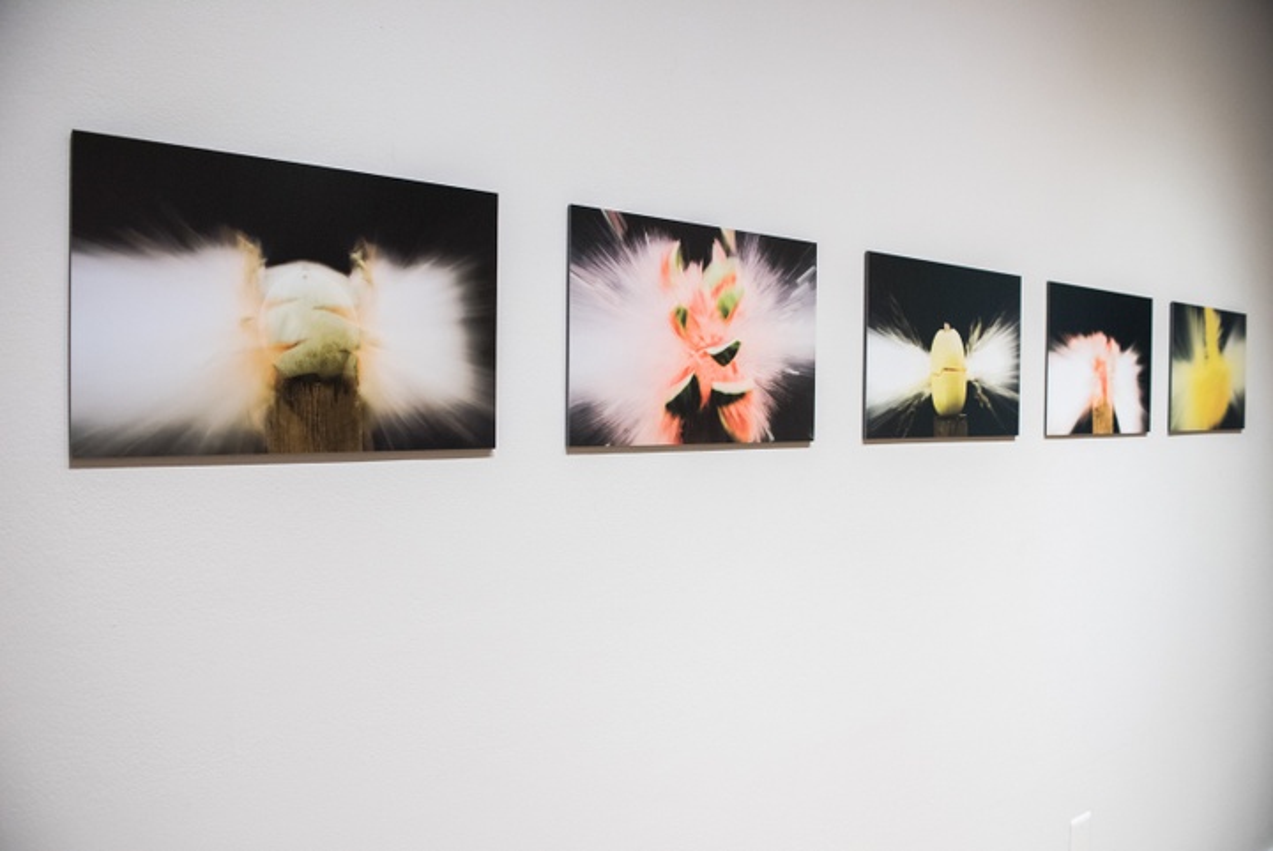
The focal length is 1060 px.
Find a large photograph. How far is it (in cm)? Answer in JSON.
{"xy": [273, 306], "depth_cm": 139.8}
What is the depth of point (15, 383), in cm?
127.4
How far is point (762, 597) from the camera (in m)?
1.893
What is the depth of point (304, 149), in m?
1.438
